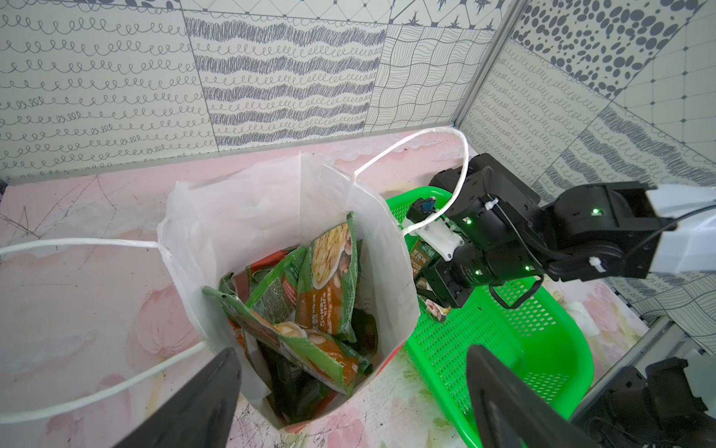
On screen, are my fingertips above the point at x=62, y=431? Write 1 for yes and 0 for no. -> 1.
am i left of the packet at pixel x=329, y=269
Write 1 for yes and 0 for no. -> 0
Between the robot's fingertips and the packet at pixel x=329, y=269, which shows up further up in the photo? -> The packet at pixel x=329, y=269 is further up in the photo.
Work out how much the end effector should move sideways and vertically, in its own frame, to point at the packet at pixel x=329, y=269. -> Move the gripper 2.7 centimeters left and 9.3 centimeters down.
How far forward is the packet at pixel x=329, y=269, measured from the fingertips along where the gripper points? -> Still 17.2 centimeters.
